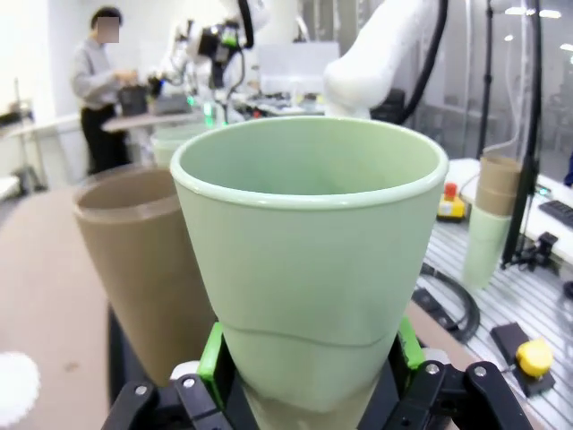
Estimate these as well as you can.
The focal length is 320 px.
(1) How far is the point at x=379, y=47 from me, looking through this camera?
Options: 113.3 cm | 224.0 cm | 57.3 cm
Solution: 57.3 cm
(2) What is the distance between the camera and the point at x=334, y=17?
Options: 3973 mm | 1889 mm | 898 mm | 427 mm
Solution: 3973 mm
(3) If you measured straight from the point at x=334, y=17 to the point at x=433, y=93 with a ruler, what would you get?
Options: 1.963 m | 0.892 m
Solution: 1.963 m
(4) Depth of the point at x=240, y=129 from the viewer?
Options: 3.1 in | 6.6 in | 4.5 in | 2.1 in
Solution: 4.5 in
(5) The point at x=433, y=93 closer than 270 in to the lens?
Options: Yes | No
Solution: Yes
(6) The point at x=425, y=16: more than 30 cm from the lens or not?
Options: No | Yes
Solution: Yes
